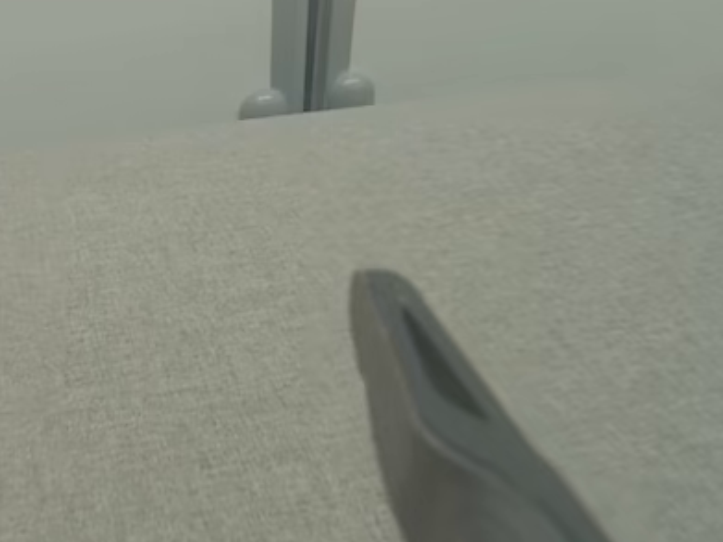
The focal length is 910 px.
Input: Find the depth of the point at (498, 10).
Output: 75.8 centimeters
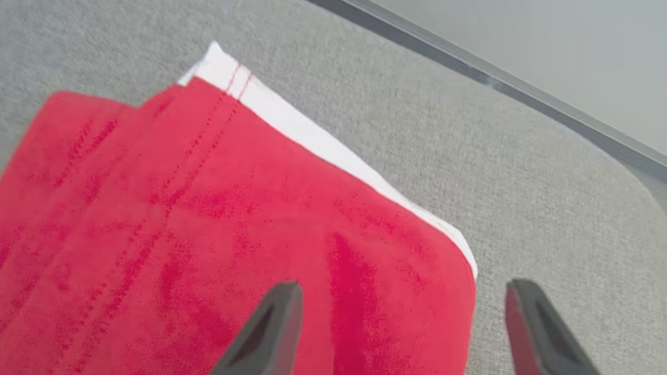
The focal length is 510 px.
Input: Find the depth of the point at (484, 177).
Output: 24.3 centimeters
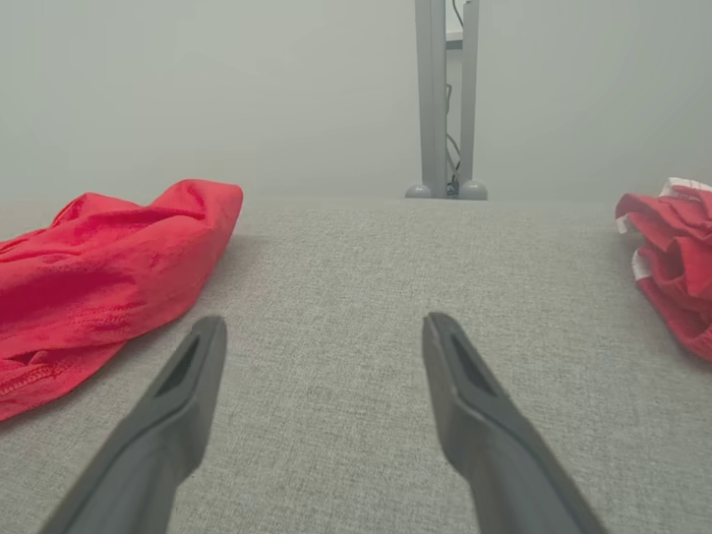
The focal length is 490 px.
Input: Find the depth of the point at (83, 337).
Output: 22.7 centimeters
